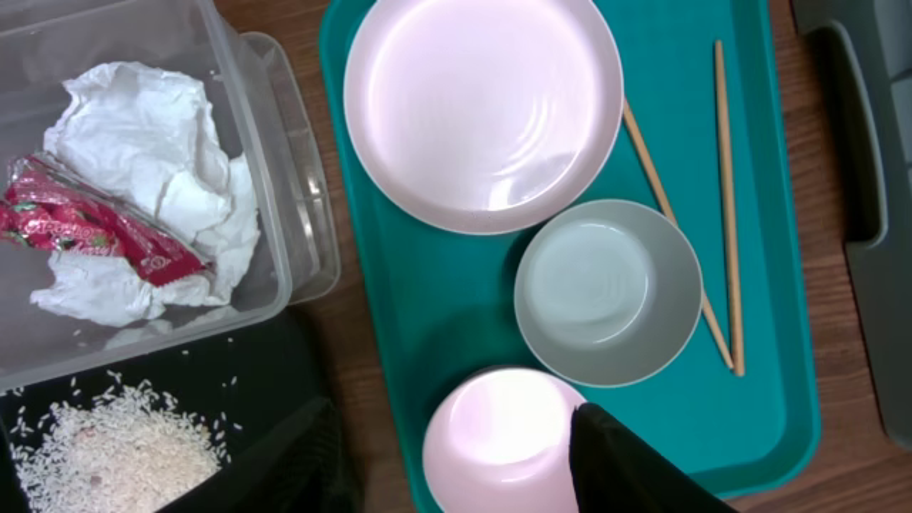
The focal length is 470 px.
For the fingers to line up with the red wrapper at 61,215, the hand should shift 261 millimetres left.
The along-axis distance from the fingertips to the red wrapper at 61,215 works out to 212 millimetres.
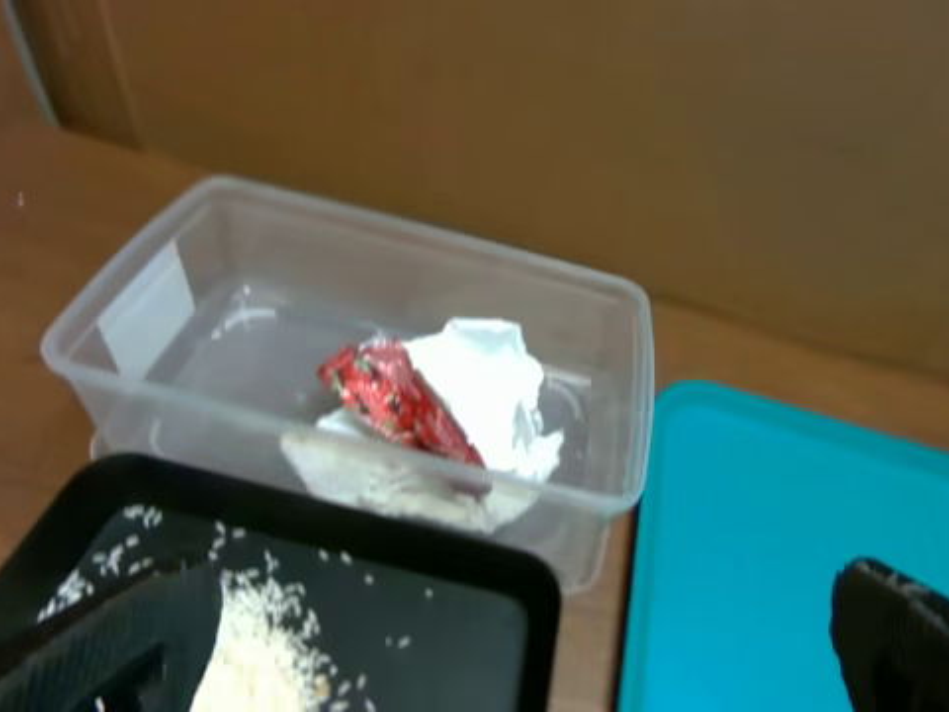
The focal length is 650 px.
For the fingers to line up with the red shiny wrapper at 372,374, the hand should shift 105 millimetres left.
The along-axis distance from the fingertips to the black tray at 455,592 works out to 207 millimetres.
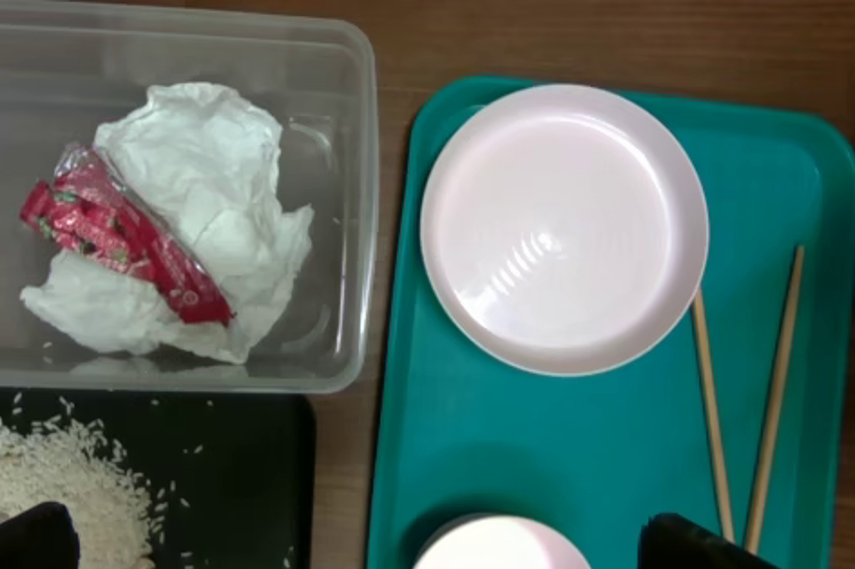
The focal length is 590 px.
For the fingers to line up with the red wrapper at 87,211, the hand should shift 161 millimetres left.
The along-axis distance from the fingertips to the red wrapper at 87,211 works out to 270 millimetres.
